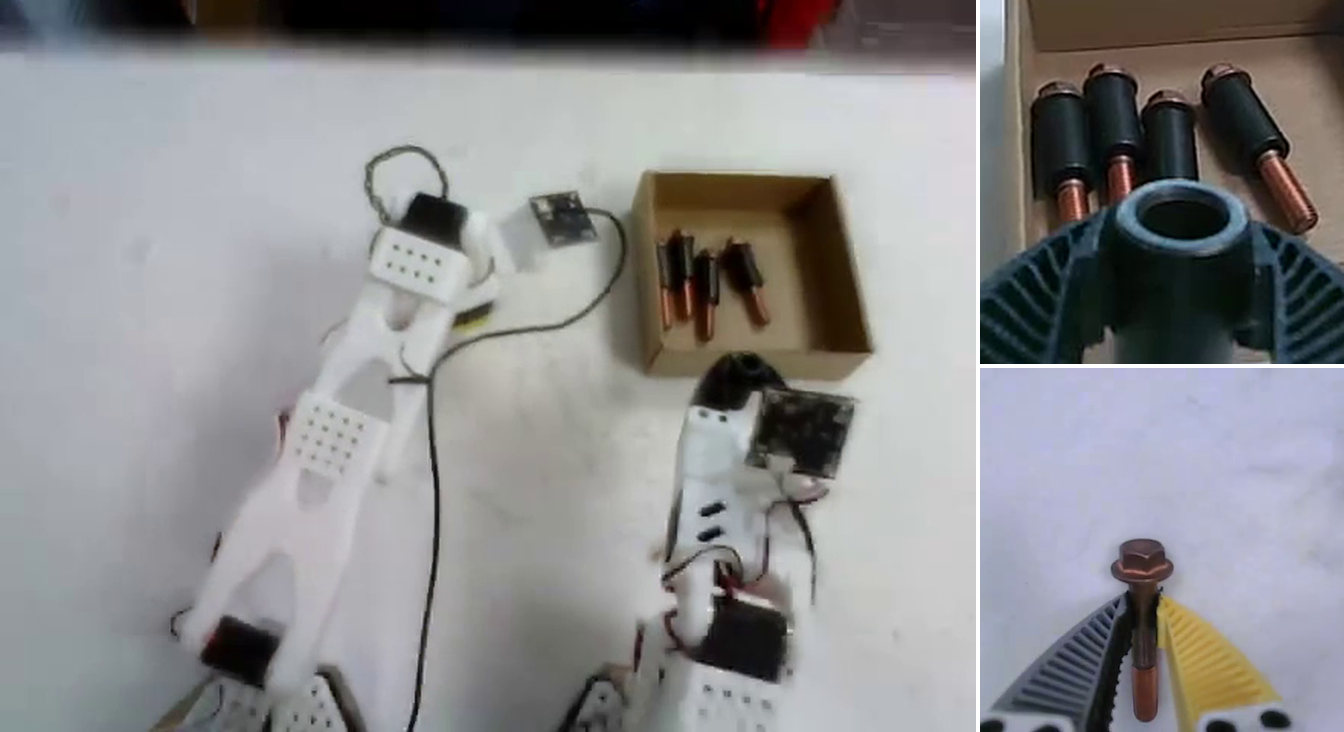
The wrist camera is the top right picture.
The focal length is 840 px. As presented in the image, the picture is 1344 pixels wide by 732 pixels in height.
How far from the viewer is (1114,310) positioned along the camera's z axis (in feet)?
0.428

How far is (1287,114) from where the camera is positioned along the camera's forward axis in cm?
31.9

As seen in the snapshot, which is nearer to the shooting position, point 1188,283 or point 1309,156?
point 1188,283

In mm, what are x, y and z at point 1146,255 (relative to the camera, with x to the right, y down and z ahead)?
(-2, 10, 122)

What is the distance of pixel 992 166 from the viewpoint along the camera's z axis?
0.302 m

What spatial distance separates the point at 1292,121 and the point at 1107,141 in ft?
0.250

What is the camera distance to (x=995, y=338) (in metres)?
0.105

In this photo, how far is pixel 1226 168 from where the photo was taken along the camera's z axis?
0.981 feet

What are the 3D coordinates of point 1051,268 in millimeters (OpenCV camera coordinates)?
(-16, 12, 121)

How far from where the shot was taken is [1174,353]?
129mm

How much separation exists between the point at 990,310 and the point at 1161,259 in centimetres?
2.5

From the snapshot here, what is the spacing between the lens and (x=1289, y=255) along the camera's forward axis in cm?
12.6

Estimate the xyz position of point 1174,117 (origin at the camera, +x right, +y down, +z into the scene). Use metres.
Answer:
(0.004, -0.022, 0.291)

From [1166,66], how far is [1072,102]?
0.055 meters

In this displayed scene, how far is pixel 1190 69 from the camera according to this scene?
1.098 ft

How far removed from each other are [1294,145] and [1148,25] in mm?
79

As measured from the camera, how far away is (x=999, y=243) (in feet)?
0.915

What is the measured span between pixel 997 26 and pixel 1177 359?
0.254 m

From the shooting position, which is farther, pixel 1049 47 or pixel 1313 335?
pixel 1049 47
